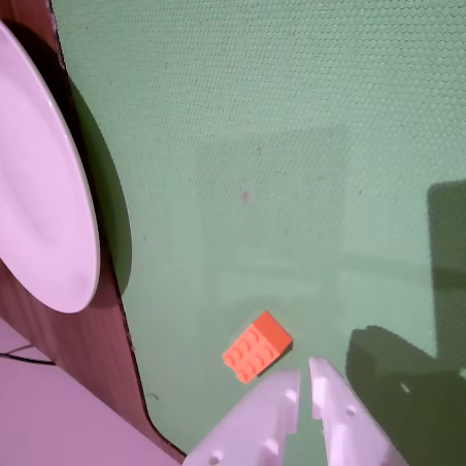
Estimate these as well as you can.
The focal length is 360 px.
Comparing the plate with the block, the object at greater depth is the plate.
The breadth of the block is about 1.8 centimeters.
